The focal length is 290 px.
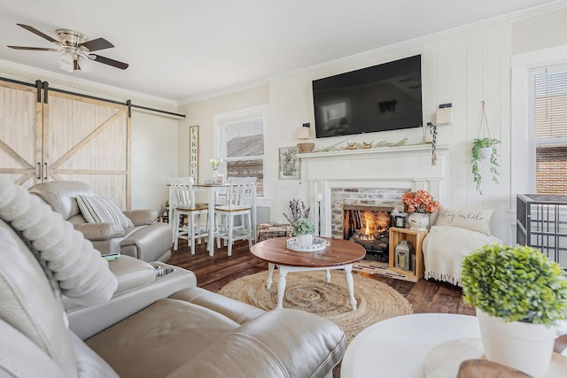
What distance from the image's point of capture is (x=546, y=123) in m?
2.81

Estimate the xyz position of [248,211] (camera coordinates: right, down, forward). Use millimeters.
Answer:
(-505, 320, 4219)

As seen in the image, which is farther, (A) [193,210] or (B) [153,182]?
(B) [153,182]

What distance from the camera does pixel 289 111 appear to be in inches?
172

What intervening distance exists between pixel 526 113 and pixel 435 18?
1.29 m

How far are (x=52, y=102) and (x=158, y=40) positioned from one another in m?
2.13

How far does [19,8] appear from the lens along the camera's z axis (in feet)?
8.83

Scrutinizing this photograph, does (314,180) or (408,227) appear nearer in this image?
(408,227)

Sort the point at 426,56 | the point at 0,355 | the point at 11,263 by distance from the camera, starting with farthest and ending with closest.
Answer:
1. the point at 426,56
2. the point at 11,263
3. the point at 0,355

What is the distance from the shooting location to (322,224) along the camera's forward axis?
4.01 m

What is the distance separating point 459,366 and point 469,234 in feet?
7.76

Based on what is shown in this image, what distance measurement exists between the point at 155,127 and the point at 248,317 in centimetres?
525

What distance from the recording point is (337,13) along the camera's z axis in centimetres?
281

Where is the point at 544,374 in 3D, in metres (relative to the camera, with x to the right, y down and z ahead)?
(0.57, 0.40, 0.64)

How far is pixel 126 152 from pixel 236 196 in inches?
94.7

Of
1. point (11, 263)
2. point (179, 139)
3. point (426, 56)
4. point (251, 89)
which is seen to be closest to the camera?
point (11, 263)

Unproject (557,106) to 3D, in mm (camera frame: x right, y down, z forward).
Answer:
(2594, -780, 2764)

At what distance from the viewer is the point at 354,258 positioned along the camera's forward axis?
210 cm

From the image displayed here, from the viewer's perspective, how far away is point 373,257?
3.56m

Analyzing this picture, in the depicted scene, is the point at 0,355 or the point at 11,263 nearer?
the point at 0,355

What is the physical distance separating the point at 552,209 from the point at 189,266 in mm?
3727

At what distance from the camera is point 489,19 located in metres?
2.93

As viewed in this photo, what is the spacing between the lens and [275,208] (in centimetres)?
454
